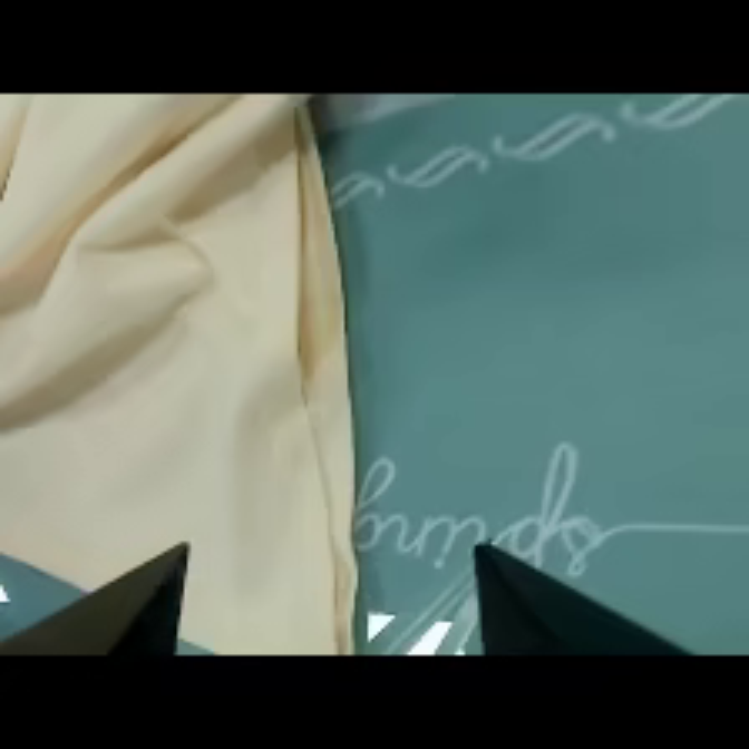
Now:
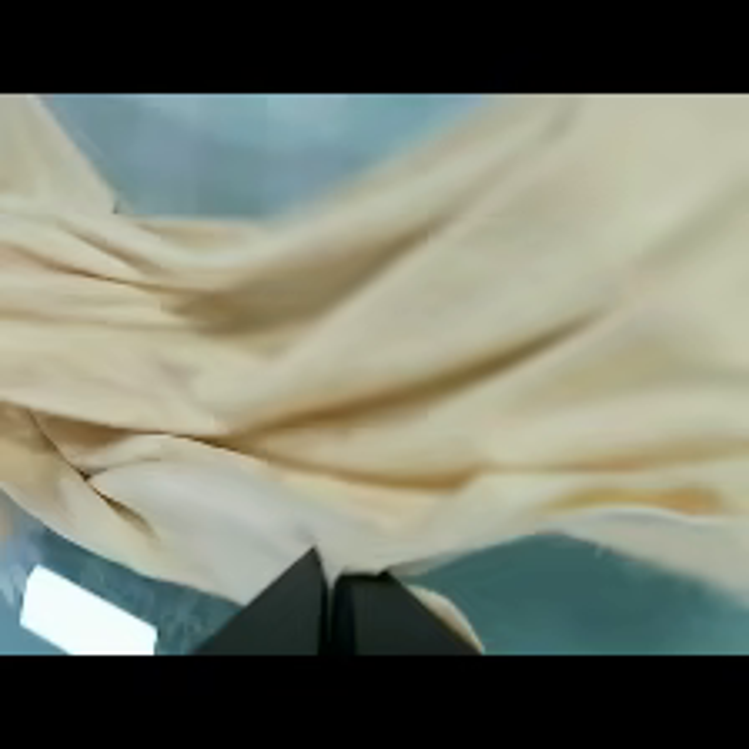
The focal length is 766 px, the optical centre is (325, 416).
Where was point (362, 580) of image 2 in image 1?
on the gripper
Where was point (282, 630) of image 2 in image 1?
on the gripper
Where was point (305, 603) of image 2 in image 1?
on the gripper
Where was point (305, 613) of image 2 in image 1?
on the gripper
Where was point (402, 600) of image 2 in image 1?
on the gripper
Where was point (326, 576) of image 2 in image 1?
on the gripper
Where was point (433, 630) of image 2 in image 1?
on the gripper
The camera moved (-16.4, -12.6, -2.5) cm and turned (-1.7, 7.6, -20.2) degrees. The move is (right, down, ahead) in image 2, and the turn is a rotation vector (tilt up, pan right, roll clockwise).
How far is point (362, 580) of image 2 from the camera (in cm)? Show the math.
Same point in image 1: it moves with the camera, so can't triangulate
Depth ≈ 16.8 cm
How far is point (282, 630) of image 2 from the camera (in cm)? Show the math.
Same point in image 1: it moves with the camera, so can't triangulate
Depth ≈ 14.0 cm
